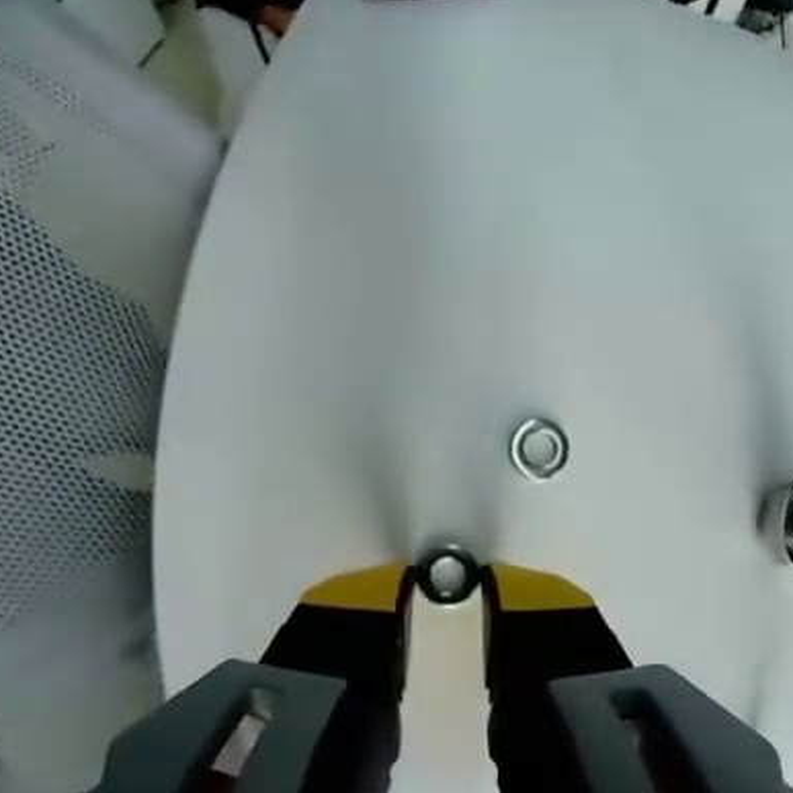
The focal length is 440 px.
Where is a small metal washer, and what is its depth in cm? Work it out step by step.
Position in the image: (537, 431)
Opposite edges: (517, 470), (559, 428)
Size in the image = sqrt((559 - 517)**2 + (470 - 428)**2) = 59 px
Real size ~ 1.9 cm
Distance from the camera = focal length * real size / size in the image = 440 * 1.9 / 59 = 14.2 cm
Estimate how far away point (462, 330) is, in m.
0.142
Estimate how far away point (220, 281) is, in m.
0.152
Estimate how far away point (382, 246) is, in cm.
15.3
